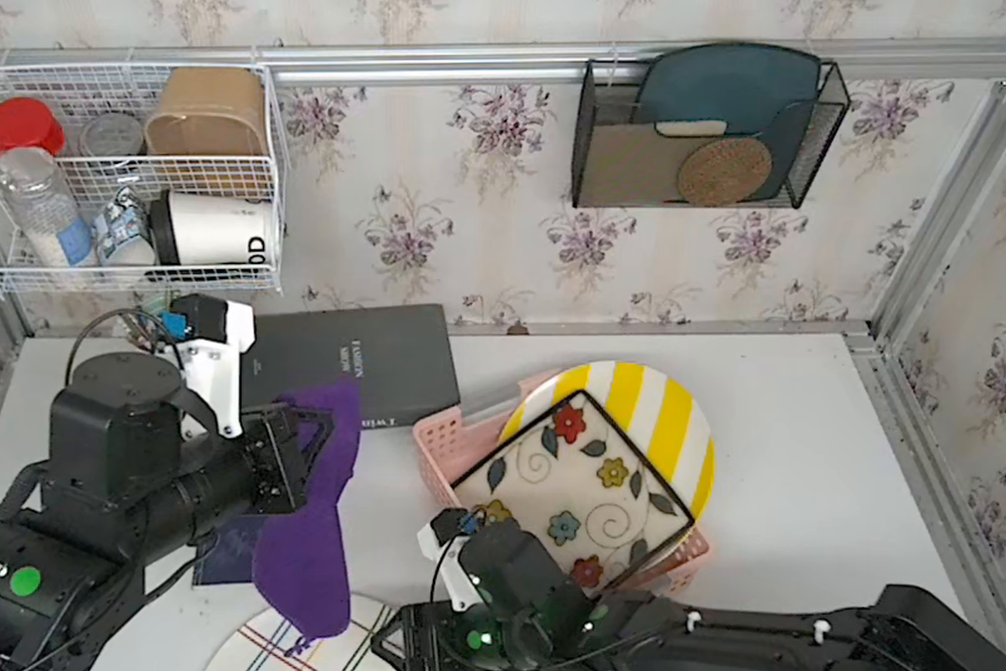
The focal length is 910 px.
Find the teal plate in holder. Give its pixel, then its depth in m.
(763, 93), 0.961 m
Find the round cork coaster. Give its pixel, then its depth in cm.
(720, 172), 99.2 cm
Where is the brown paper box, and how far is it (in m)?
(207, 110), 0.890 m
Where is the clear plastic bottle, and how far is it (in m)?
(40, 209), 0.938 m
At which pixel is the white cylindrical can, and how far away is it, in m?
(188, 228), 0.950 m
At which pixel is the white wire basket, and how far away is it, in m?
(89, 179), 0.954 m
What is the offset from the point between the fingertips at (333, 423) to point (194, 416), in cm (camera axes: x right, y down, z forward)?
-5.8, -0.6, -17.4
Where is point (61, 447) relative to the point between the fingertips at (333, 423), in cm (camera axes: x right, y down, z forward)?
-12.0, 1.0, -20.0
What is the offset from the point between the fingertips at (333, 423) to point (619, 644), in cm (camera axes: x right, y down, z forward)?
20.1, 15.1, -4.3
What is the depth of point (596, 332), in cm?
126.3
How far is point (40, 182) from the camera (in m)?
0.864
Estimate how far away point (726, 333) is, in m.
1.260
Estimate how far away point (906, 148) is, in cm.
107.4
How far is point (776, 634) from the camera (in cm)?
55.8
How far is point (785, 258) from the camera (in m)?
1.196
